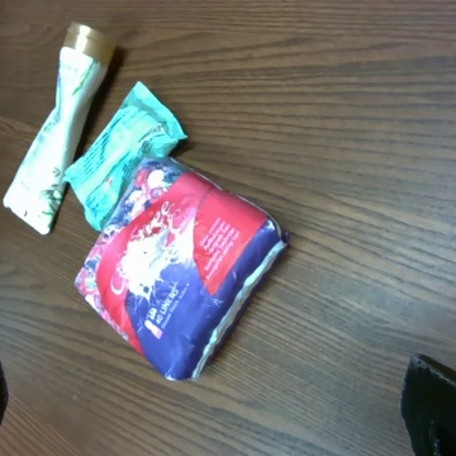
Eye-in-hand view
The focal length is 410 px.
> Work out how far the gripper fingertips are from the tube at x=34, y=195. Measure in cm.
approx. 38.1 cm
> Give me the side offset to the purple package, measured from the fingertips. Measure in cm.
left by 1.0 cm
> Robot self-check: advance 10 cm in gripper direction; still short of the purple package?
yes
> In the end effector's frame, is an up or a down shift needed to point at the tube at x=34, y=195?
down
